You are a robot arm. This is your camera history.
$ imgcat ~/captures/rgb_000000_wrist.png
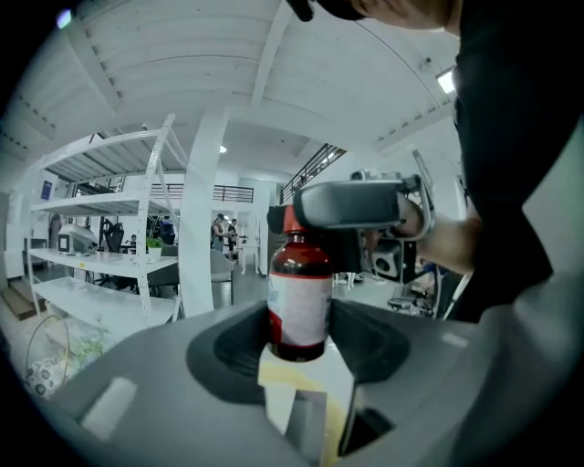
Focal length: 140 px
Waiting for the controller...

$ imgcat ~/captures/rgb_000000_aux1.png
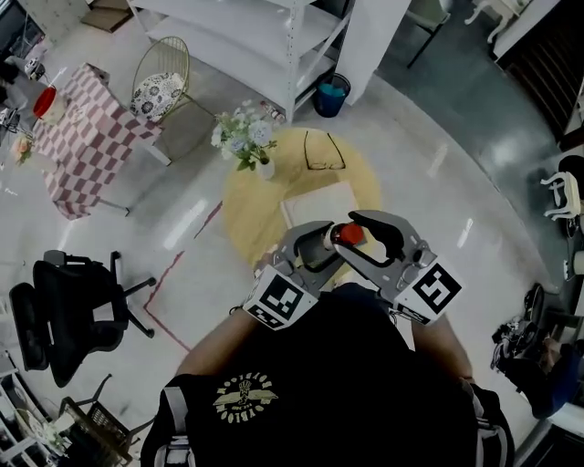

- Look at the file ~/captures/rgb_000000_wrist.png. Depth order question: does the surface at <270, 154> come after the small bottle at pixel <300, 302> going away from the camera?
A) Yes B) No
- A) Yes
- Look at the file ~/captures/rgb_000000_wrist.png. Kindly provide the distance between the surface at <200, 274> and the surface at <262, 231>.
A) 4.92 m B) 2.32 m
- B) 2.32 m
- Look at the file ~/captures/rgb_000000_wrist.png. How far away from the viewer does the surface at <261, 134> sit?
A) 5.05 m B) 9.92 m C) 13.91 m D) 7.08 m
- A) 5.05 m
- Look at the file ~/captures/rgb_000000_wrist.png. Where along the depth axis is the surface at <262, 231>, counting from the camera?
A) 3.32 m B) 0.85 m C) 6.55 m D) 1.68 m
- A) 3.32 m
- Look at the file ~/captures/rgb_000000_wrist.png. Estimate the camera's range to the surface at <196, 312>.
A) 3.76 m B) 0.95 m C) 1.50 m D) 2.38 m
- B) 0.95 m
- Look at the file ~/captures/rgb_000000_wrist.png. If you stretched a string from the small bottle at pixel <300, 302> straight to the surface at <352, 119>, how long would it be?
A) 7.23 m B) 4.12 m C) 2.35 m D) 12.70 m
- C) 2.35 m
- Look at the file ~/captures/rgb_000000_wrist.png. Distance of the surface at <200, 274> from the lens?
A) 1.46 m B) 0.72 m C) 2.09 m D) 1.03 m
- D) 1.03 m
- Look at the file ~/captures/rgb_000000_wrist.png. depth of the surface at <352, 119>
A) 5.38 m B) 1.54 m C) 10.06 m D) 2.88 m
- B) 1.54 m
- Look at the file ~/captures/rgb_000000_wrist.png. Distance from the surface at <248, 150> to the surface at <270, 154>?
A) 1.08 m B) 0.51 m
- A) 1.08 m
